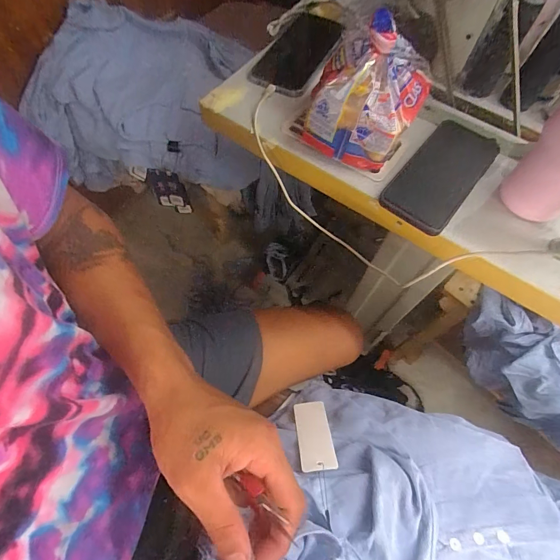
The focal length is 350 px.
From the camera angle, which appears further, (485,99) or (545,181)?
(485,99)

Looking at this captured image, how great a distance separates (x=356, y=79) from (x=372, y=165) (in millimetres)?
94

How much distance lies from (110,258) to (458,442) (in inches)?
19.06

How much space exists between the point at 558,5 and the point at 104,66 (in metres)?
0.761

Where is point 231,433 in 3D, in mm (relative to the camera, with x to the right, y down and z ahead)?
(-34, 106, 244)

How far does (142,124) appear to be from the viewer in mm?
740

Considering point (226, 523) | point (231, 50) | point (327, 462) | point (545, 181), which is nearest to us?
point (226, 523)

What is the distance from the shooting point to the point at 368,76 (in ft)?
1.184

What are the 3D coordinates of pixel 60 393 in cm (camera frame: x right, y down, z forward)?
(-15.5, 8.0, 25.0)

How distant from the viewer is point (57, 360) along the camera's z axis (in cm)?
24.4

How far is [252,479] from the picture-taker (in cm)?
24.3

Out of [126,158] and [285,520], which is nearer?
[285,520]

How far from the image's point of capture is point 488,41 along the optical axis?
45.0 centimetres

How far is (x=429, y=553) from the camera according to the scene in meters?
0.387

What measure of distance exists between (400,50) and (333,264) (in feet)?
2.669

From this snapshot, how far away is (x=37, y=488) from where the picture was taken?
0.233m

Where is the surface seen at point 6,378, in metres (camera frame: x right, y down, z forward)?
(-0.152, 0.055, 0.197)

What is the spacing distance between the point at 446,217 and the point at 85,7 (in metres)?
0.779

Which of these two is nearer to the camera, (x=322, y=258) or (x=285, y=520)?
(x=285, y=520)

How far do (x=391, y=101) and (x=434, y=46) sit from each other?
0.513 feet

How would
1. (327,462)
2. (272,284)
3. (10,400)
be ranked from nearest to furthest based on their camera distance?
(10,400), (327,462), (272,284)

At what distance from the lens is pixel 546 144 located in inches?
13.66

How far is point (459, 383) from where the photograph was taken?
39.47 inches
